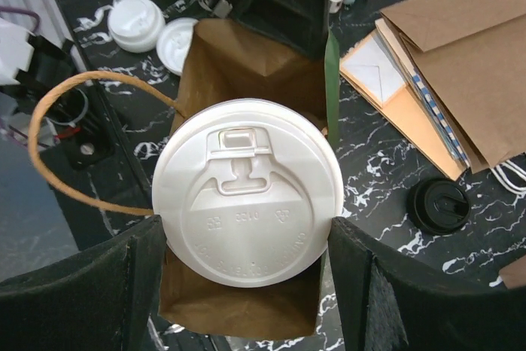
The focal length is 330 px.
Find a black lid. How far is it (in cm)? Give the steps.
Location: (439, 205)
Opposite edges: (407, 206), (469, 206)
Apparent size = 469 - 407 = 62 px
Actual size ≈ 8.7 cm
Depth = focal length · actual size / apparent size = 330 · 8.7 / 62 = 46.3 cm
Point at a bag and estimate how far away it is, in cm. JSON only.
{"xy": [241, 65], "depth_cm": 25.3}
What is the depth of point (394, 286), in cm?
7.6
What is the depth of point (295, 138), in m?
0.131
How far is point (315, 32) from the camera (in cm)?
21.8
